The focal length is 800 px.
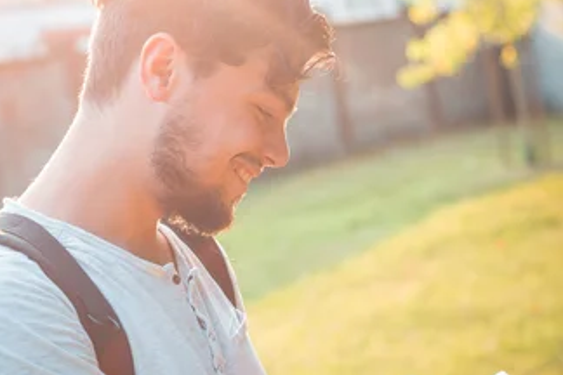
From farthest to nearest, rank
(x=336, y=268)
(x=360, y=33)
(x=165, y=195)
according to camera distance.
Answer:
(x=360, y=33) → (x=336, y=268) → (x=165, y=195)

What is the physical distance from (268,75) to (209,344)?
538mm

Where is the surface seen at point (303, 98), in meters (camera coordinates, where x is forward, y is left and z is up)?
(15.72, -0.42, 1.76)

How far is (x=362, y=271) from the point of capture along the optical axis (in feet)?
22.7

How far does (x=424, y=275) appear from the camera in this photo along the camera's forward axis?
6.52 meters

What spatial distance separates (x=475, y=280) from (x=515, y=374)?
182 centimetres

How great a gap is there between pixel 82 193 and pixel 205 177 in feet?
0.79

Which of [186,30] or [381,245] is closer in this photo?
[186,30]

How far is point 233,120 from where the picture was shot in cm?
155

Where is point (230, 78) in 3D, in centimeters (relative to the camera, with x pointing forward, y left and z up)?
(153, 10, 21)

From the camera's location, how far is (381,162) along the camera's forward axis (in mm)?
14474

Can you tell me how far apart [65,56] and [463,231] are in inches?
280

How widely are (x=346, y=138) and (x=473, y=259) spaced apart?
9775 mm

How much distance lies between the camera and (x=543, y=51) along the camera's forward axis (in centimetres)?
1934

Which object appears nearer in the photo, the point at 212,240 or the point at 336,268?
the point at 212,240

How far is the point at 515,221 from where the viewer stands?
7875mm

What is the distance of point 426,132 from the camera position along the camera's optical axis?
18.0 meters

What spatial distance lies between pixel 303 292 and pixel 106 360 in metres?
5.38

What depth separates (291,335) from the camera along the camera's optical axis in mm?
5494

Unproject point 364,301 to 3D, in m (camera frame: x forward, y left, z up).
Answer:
(6.05, -0.61, -0.85)

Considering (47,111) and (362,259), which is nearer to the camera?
(362,259)

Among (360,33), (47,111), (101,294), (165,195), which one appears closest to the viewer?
(101,294)

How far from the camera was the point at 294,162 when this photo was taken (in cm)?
1548
